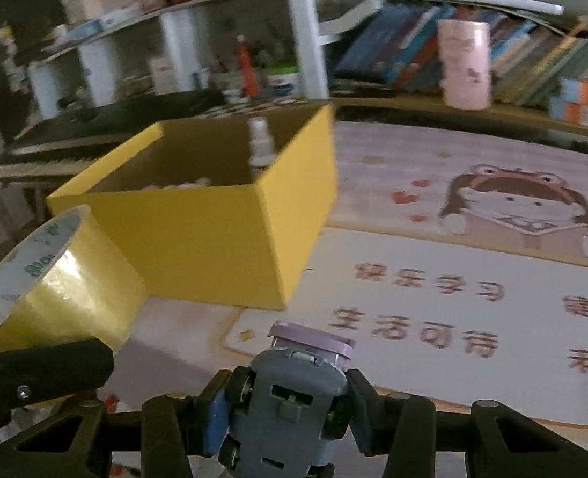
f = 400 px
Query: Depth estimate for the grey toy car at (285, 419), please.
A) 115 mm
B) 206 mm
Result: A)
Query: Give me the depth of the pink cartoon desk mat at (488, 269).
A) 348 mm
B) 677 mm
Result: A)
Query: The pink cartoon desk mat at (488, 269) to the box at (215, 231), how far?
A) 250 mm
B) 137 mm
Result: A)
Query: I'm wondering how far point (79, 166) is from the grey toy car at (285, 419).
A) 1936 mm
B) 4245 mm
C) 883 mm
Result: C)
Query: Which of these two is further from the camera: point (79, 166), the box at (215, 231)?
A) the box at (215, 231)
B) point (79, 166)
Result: B)
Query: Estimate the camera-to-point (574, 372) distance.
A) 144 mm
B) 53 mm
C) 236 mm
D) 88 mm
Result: C)
